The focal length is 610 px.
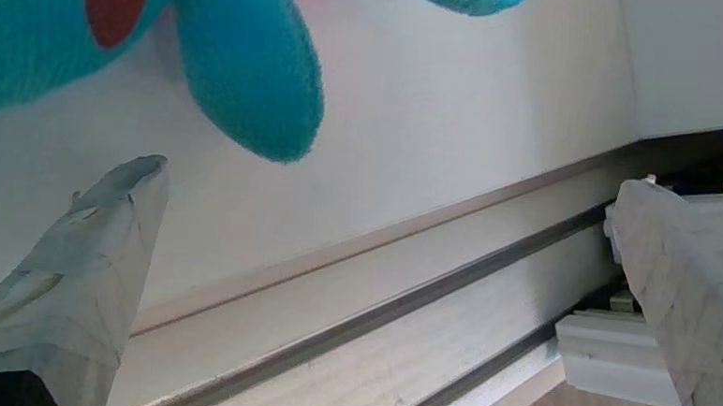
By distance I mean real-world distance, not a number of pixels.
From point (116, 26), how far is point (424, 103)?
146 millimetres

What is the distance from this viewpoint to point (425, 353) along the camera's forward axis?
0.235 meters

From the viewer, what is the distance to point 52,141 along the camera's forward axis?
0.490 feet

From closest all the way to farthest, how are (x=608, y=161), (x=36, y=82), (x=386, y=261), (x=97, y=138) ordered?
(x=36, y=82), (x=97, y=138), (x=386, y=261), (x=608, y=161)

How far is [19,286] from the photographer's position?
91 millimetres

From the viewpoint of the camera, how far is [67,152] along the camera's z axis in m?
0.152

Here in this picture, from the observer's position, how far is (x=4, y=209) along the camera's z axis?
14.3 centimetres

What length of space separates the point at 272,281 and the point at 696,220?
0.406 feet

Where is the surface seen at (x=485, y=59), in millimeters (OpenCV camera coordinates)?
(50, -58, 251)

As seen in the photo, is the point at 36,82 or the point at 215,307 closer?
the point at 36,82

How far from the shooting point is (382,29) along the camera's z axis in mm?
219

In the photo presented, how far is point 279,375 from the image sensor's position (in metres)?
0.195

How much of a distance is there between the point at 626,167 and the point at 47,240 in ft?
0.962

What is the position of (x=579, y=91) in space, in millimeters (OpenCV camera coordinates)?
(100, -52, 287)

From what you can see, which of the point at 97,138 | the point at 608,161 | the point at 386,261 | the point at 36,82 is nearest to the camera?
the point at 36,82

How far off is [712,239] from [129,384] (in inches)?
5.66

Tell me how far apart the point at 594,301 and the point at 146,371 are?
216 millimetres

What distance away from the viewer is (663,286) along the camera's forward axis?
0.375ft

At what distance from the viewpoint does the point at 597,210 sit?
12.24 inches

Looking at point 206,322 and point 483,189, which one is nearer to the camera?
point 206,322

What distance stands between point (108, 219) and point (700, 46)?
281 mm

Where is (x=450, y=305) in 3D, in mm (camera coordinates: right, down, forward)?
(35, 41, 246)

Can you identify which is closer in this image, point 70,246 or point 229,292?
point 70,246
